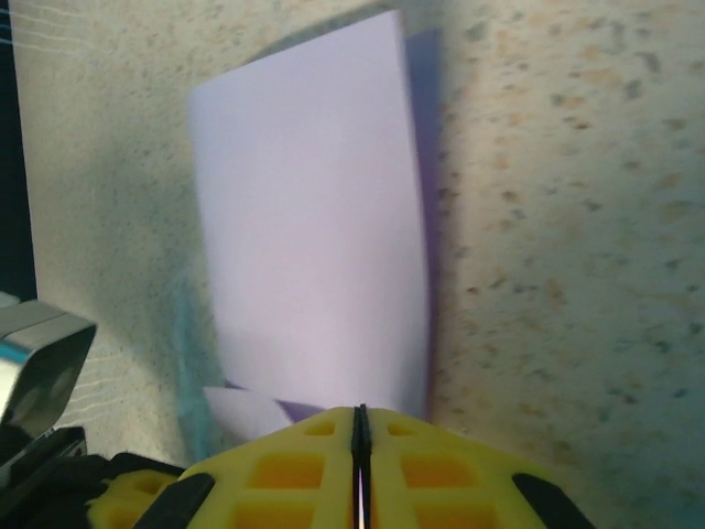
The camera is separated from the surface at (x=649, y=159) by 0.065 meters.
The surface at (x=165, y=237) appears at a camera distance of 0.213 meters.
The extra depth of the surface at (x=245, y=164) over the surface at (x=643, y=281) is 0.067 meters.
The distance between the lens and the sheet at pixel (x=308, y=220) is 0.120 meters.
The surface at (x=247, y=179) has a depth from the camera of 0.135 meters.
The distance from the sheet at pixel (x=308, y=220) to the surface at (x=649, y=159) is 0.080 meters.
